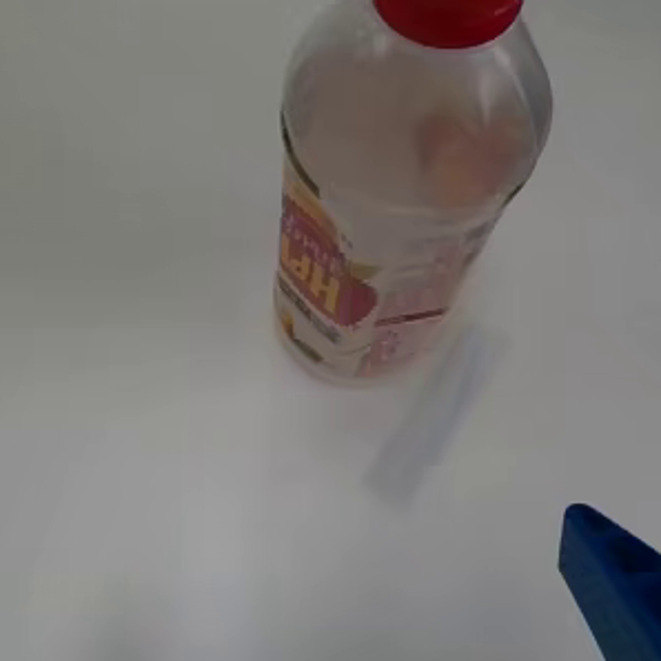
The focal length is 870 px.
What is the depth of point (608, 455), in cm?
33.5
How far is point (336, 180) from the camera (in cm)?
21.4
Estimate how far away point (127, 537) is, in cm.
32.6
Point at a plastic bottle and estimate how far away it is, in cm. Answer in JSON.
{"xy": [407, 123], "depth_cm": 19.7}
